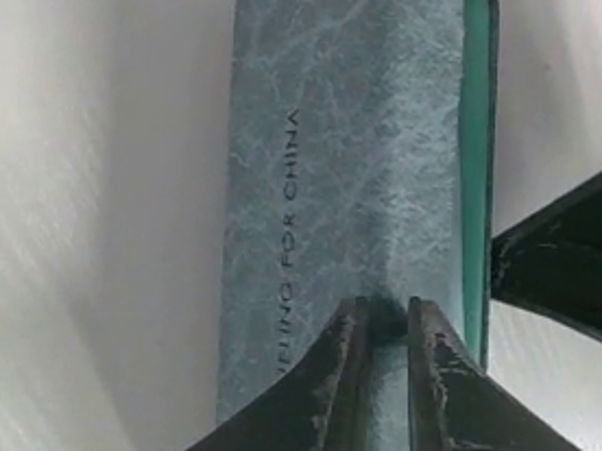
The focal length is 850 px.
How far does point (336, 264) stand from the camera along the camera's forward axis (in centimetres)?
15.9

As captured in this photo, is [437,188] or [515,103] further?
[515,103]

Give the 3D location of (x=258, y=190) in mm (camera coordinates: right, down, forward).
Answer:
(-9, -8, 186)

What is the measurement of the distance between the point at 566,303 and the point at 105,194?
12.6 centimetres

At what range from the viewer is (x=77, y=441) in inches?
8.25

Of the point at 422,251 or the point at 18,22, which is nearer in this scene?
the point at 422,251

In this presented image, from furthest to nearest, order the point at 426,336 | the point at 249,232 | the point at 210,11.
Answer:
the point at 210,11
the point at 249,232
the point at 426,336

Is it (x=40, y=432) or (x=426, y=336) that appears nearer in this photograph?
(x=426, y=336)

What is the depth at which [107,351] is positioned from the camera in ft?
0.696

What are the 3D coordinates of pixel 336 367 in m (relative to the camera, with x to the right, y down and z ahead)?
(0.005, 0.018, 0.110)

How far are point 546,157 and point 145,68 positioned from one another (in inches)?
5.23

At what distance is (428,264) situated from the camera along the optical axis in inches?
5.89

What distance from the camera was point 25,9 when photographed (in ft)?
0.665

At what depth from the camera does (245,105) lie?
0.192 metres

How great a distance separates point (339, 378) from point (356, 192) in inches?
2.21

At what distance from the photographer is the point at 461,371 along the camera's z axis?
10.6 cm

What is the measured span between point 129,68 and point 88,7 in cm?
1.7

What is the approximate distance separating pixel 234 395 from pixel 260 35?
0.259 ft

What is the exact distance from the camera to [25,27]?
203 millimetres

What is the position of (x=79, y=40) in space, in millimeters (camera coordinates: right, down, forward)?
(-52, -44, 208)

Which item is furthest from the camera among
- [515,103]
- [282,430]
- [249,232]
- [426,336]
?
[515,103]

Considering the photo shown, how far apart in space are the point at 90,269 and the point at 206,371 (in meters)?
0.040

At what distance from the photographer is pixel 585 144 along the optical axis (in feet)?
0.919
